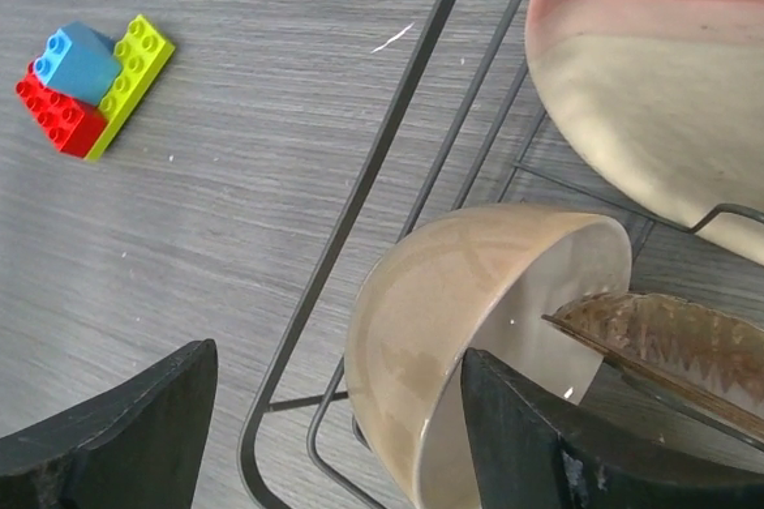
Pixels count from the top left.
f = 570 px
<question>If this image were displayed normally, would the part of the large pink-and-cream plate located at (717,82) show up on the right or left half? Format: JSON</question>
<answer>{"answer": "right"}</answer>
<question>To move the large pink-and-cream plate located at (717,82) toward the frame edge it is already nearest, should the wrist yaw left or right? Format: JSON</question>
<answer>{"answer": "left"}</answer>
